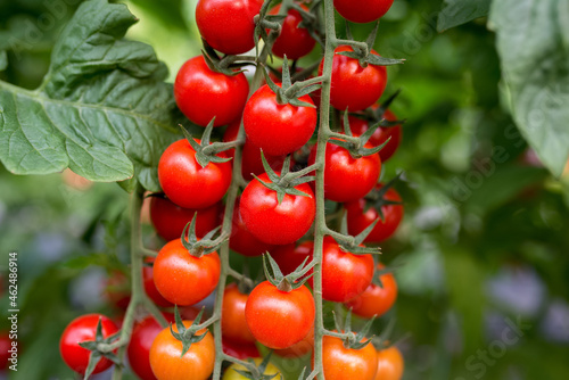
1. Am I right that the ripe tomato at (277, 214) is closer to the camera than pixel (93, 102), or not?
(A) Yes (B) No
(A) Yes
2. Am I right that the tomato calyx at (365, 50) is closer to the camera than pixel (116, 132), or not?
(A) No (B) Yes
(B) Yes
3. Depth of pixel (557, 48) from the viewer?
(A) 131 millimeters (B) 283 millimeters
(B) 283 millimeters
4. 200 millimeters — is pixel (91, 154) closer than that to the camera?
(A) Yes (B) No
(B) No
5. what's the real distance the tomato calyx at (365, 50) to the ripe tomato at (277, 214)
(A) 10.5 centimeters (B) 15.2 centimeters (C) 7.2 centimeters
(C) 7.2 centimeters
